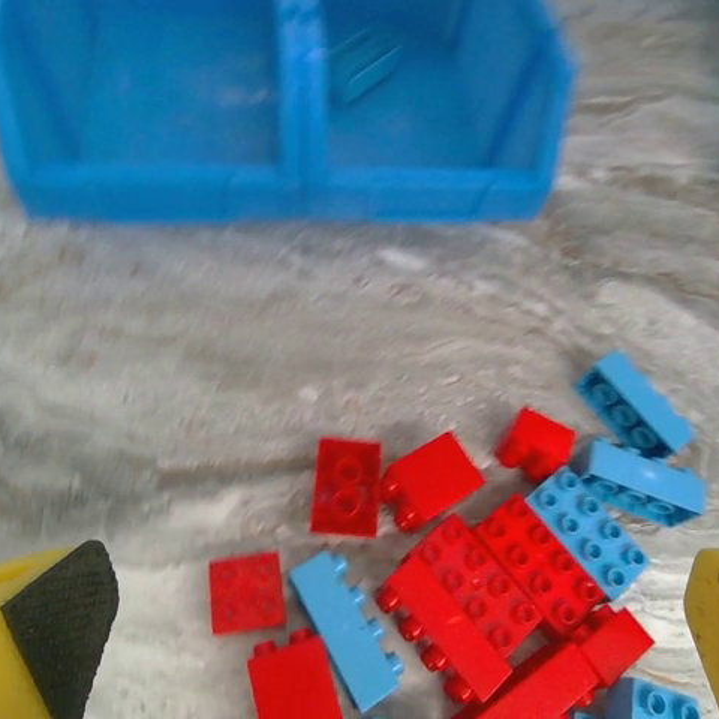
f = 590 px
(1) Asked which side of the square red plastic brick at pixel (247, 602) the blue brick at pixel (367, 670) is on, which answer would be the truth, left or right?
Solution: right
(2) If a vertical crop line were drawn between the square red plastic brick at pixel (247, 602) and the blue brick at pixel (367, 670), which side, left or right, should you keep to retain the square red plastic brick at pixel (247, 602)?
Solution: left
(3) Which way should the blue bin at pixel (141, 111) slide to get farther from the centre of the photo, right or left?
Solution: left
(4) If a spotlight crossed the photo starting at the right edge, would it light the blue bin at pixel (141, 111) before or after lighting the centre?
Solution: after
